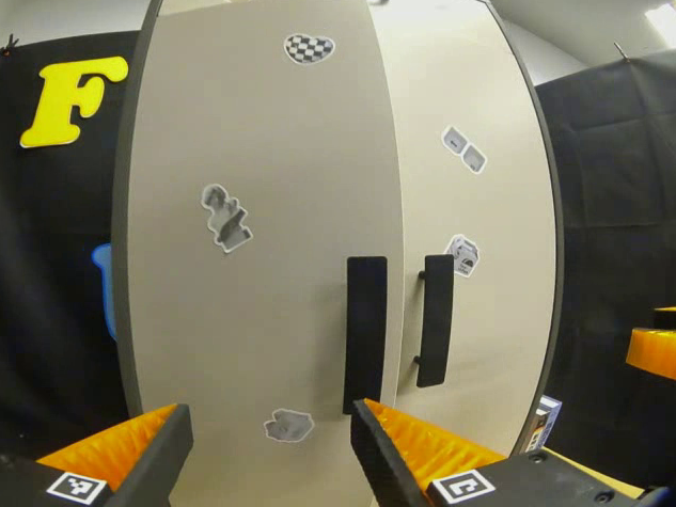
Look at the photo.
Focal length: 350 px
Estimate the distance between the camera and the spot at <252, 320>. Give it in mm. Answer: 276 mm.
Estimate the distance between the camera and the spot at <361, 279>. Give it in mm. Answer: 259 mm.
Estimate the distance between the camera and the spot at <95, 189>. Give it in mm. Answer: 676 mm.
Estimate the distance between the camera and the spot at <442, 89>. Give it in mm. Answer: 371 mm.
Estimate the distance between the camera and the spot at <415, 387>. Give it in mm. Answer: 338 mm.
